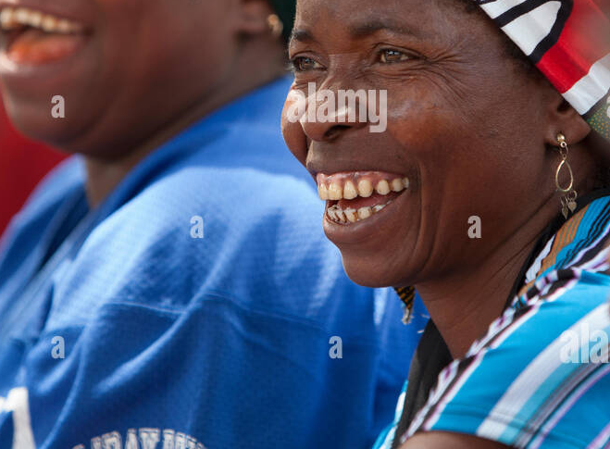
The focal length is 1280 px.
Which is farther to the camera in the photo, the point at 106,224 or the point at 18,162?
the point at 18,162

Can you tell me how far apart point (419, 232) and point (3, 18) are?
4.18 ft

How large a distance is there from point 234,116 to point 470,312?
0.86m

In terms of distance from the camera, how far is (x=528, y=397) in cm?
160

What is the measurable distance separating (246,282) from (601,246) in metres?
0.67

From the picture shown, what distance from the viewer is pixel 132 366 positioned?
7.18ft

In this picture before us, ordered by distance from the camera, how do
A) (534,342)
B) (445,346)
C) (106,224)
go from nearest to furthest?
(534,342) < (445,346) < (106,224)

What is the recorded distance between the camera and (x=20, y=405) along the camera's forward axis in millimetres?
2347

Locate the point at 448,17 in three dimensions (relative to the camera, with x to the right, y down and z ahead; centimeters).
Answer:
(21, -30, 184)

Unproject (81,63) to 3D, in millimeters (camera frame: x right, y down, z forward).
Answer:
(-463, -334, 2648)

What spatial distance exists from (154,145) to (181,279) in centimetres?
59

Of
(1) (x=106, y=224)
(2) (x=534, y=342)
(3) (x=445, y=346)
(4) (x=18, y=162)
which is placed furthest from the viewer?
(4) (x=18, y=162)

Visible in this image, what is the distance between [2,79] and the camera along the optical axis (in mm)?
2746

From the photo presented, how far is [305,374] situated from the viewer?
220 centimetres

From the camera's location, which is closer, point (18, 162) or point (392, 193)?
point (392, 193)

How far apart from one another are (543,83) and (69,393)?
0.98 meters

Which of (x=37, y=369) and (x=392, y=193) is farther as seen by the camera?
(x=37, y=369)

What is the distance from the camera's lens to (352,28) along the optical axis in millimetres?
1871

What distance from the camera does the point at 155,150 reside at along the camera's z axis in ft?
8.93

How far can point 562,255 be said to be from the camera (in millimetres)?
1814

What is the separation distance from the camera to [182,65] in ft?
8.70

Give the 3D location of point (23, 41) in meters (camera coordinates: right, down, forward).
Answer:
(-0.60, -0.39, 2.72)

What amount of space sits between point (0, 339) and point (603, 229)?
4.71ft
